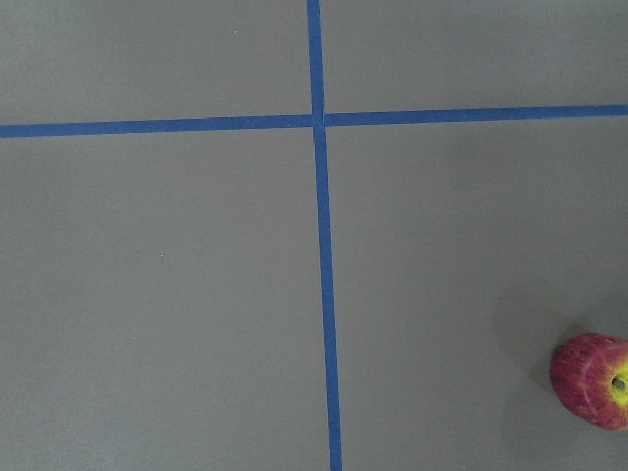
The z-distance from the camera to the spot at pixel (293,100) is 39.0 centimetres.
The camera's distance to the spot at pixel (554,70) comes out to 40.3 centimetres.
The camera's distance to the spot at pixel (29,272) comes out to 37.8 centimetres.
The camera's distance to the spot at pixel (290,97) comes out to 38.9 centimetres.
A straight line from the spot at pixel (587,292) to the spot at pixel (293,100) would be 29.5 centimetres long.
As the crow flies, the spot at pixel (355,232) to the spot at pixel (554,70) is 21.7 centimetres.
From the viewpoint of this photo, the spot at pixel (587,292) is 40.6 centimetres away.
